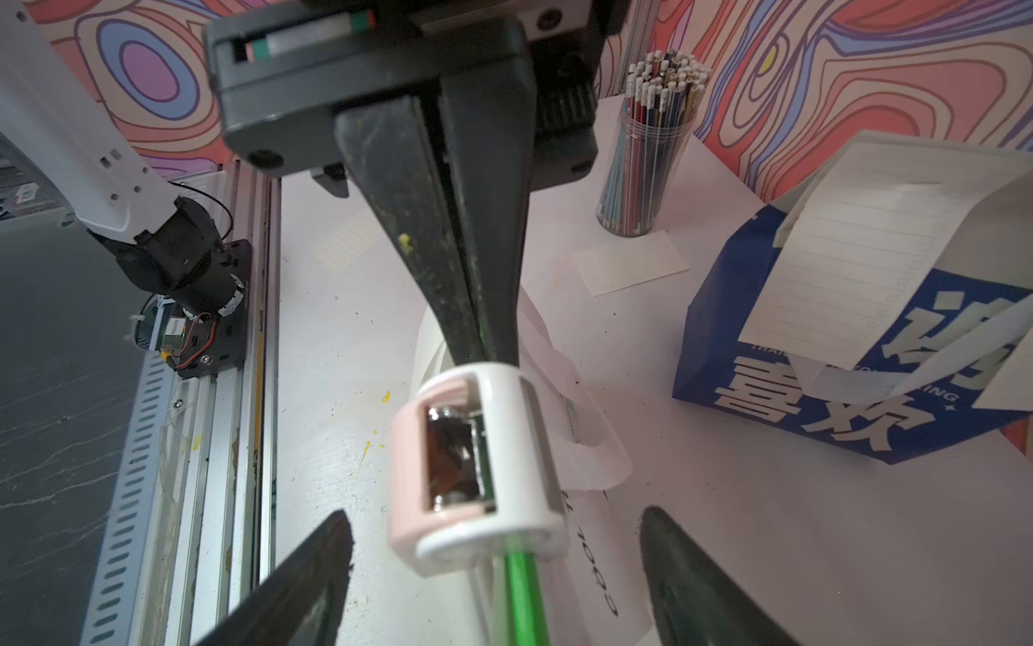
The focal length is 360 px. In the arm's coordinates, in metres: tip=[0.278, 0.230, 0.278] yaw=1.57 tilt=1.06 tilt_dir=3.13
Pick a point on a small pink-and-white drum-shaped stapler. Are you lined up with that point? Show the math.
Small pink-and-white drum-shaped stapler: at (480, 475)
Going straight down, the gripper lands at: (501, 528)
Offset right in the picture ≈ -0.006 m
Offset up in the picture ≈ 0.007 m
Picture right, in the arm's axes = (cos(yaw), sin(yaw)) = (cos(1.57), sin(1.57)) = (0.001, 1.000)
Picture up, in the arm's axes = (-sin(yaw), cos(yaw)) = (-1.000, 0.001)
Move = offset right × picture right + offset up × picture up = -0.006 × (0.001, 1.000) + 0.007 × (-1.000, 0.001) = (-0.007, -0.006) m
Target = tip + move = (0.278, 0.230) + (-0.007, -0.006) = (0.271, 0.224) m
Distance to move = √((-0.007)² + (-0.006)²) = 0.009 m
Lined up (within 0.02 m)? 0.009 < 0.02, so yes
